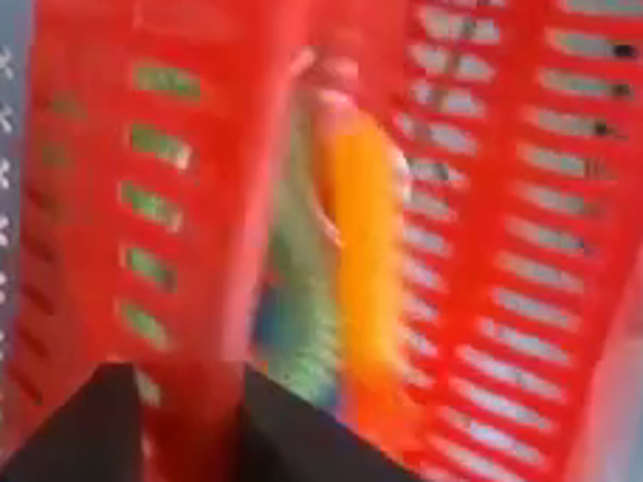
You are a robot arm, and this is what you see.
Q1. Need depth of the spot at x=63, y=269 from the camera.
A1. 11.8 cm

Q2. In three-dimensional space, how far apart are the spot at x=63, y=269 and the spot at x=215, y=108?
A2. 3.6 cm

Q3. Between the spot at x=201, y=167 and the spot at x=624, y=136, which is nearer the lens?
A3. the spot at x=201, y=167

